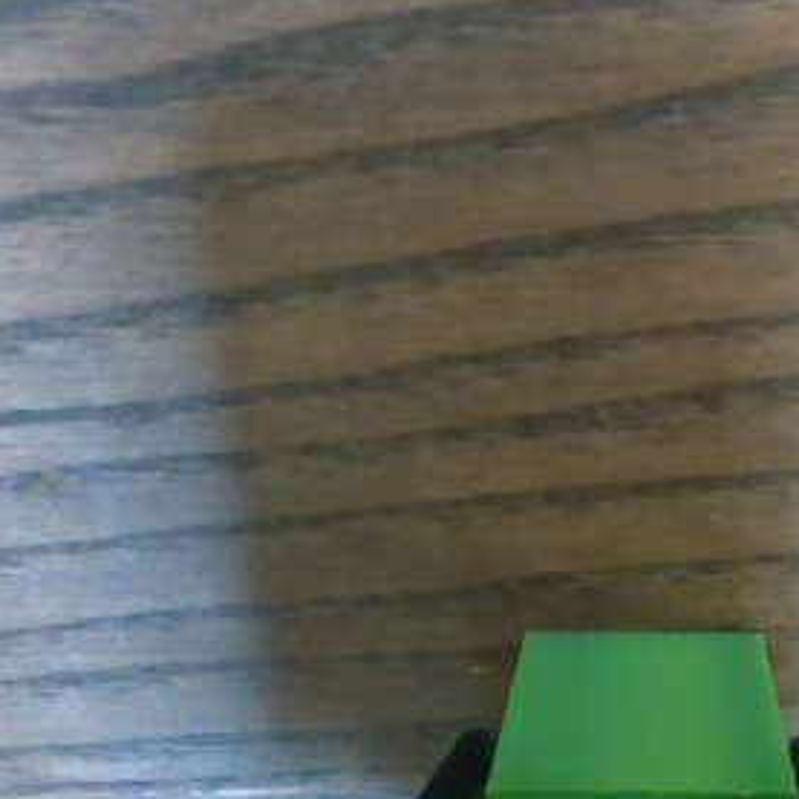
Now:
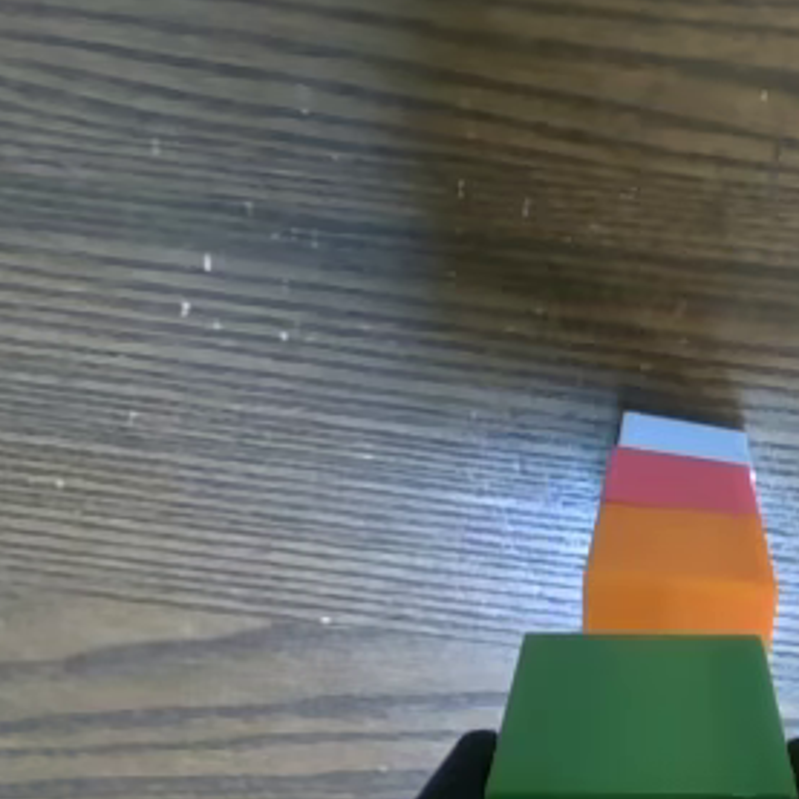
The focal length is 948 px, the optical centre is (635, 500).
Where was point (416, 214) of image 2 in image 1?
out of view
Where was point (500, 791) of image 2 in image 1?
on the gripper
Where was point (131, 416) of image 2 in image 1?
out of view
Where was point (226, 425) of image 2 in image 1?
out of view
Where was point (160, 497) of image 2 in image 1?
out of view
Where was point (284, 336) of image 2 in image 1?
out of view
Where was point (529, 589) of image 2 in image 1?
out of view
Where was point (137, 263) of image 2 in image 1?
out of view
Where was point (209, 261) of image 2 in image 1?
out of view
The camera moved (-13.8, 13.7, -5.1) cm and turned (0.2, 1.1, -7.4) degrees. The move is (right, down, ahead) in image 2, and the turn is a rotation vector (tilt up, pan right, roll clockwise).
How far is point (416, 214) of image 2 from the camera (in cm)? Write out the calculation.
In image 1: out of view, so can't triangulate
Depth ≈ 18.5 cm
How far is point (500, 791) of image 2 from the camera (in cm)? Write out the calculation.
In image 1: it moves with the camera, so can't triangulate
Depth ≈ 7.7 cm
